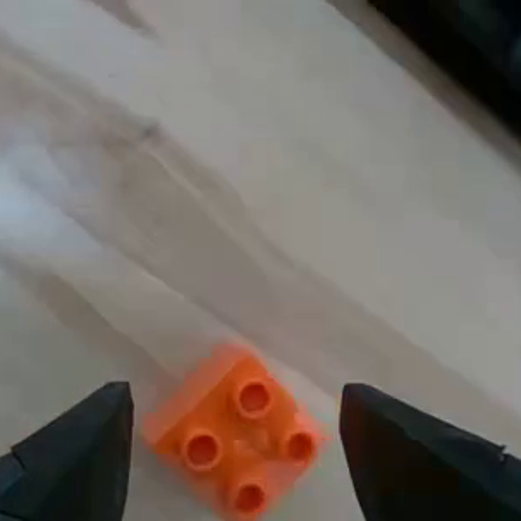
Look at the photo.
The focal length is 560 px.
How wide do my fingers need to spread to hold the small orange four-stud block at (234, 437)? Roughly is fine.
4 cm
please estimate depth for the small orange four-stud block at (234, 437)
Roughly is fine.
13 cm, roughly.
